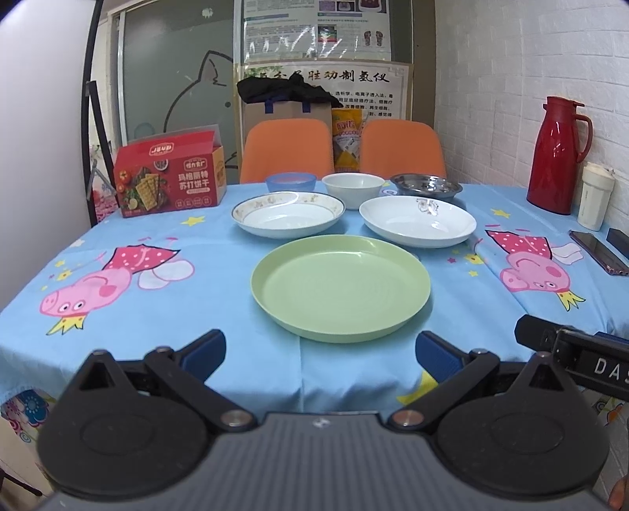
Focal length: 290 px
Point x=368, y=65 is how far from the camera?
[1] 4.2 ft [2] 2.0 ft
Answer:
[1] 4.2 ft
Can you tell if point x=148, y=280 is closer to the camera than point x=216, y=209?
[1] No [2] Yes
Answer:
[2] Yes
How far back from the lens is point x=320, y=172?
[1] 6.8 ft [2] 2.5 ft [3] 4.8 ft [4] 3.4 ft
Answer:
[4] 3.4 ft
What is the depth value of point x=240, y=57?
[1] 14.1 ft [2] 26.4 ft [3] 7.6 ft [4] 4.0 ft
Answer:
[4] 4.0 ft
